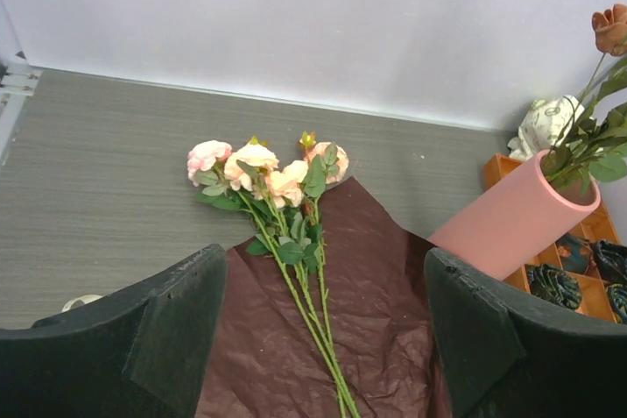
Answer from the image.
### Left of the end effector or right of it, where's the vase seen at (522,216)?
right

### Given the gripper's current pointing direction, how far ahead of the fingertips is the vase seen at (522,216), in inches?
~7.7 inches

